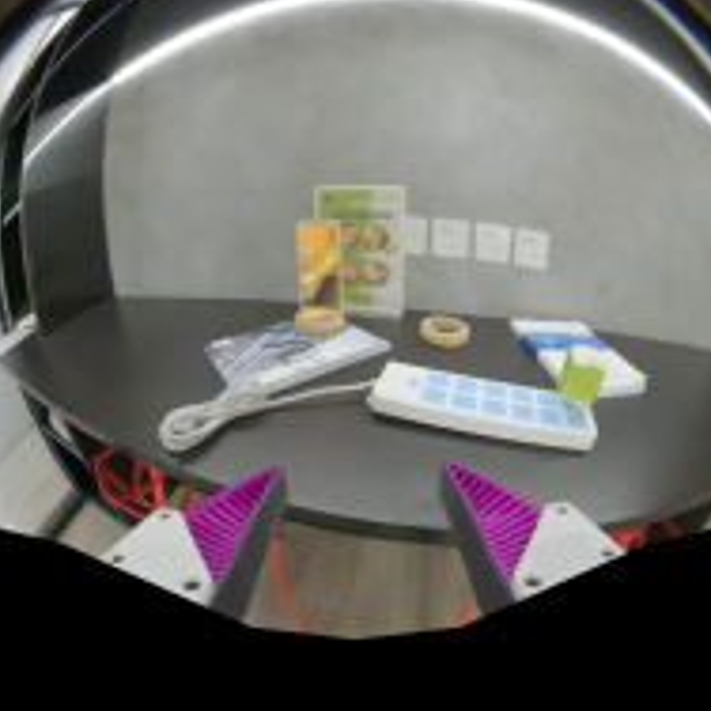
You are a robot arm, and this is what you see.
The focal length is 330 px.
Query: Depth reading at the dark table at (104, 380)?
Result: 51.4 centimeters
Query: How far off is the power strip at (482, 402) from whoever took this picture?
Result: 42.1 centimeters
Query: what is distance of the point at (561, 391) to the camera
Result: 39.7 centimeters
Query: whats closer to the camera the point at (561, 228) or the point at (493, 380)
Result: The point at (493, 380)
Query: For this image, determine the depth of the point at (179, 141).
Result: 73.1 centimeters
